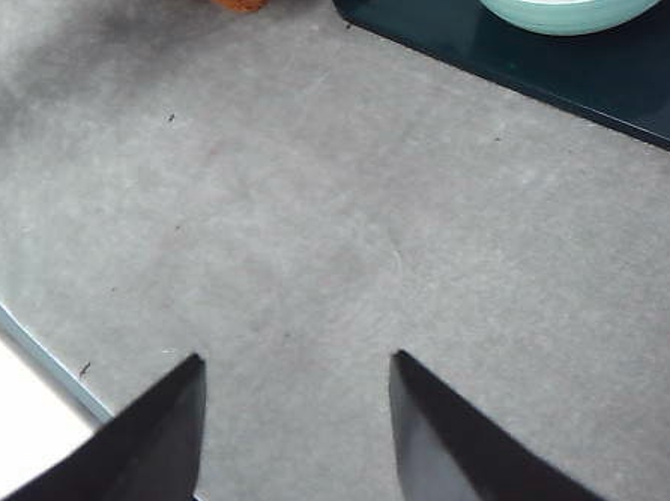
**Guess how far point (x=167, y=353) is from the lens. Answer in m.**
I'd estimate 0.35 m.

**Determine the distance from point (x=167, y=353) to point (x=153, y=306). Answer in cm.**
About 3 cm apart.

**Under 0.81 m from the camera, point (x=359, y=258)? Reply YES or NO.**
YES

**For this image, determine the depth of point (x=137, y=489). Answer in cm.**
About 8 cm from the camera.

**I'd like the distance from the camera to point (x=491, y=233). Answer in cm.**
Maybe 32 cm.

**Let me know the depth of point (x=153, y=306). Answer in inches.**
Somewhere near 14 in.

